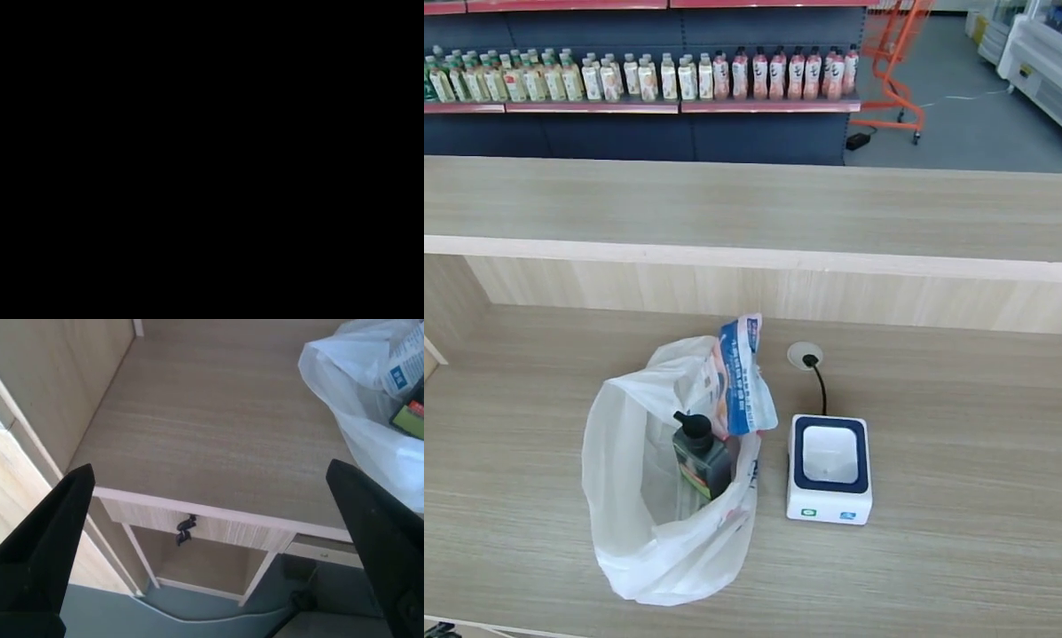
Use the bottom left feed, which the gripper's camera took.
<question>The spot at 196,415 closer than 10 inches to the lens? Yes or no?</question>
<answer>no</answer>
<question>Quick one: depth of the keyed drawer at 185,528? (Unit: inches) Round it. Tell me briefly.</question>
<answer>16 inches from the camera.</answer>
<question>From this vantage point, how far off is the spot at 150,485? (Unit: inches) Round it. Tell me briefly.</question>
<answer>The camera is 14 inches from the spot at 150,485.</answer>
